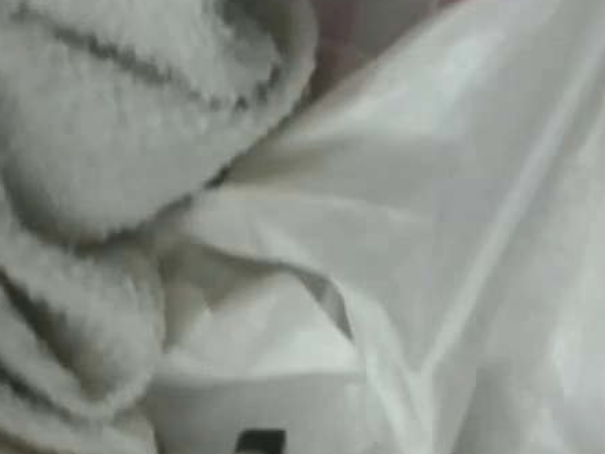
From the camera's viewpoint, is the spot at pixel (73,55) closer in than the spot at pixel (225,248)? Write 1 for yes and 0 for no. 1
From the camera's viewpoint, is the spot at pixel (224,37) closer in than the spot at pixel (299,380)? Write 1 for yes and 0 for no. 1
Give me the range from the camera to the spot at pixel (559,435). [centimetres] 22.8
Less than 50 centimetres between the lens and the spot at pixel (59,15)? Write 1 for yes and 0 for no. 1
How much is the distance from the spot at pixel (59,15) to the spot at pixel (299,380), in centimetres? 9.6
